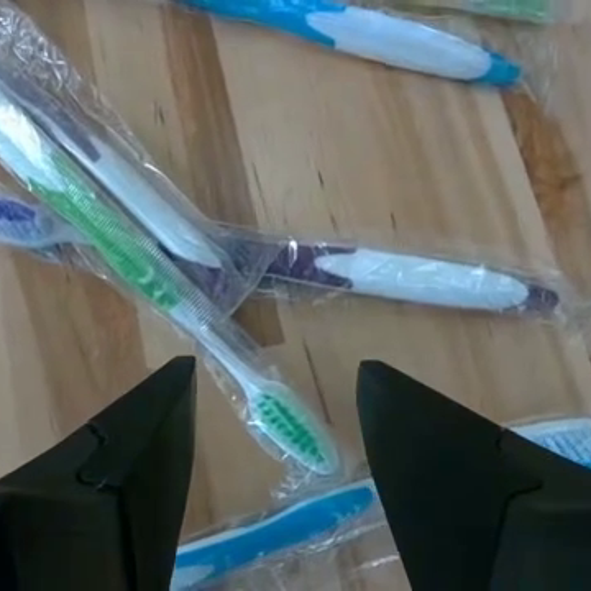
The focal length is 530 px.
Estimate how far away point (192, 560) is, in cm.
14.4
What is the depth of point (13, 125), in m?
0.164
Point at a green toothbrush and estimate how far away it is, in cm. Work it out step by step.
Pixel: (0, 123)
Endpoints: (113, 272), (148, 239)
Span in pixels = sqrt((148 - 113)**2 + (272 - 239)**2) = 48 px
Real span ~ 1.5 cm
Distance from the camera = focal length * real span / span in pixels = 530 * 1.5 / 48 = 16.6 cm
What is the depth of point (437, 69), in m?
0.169
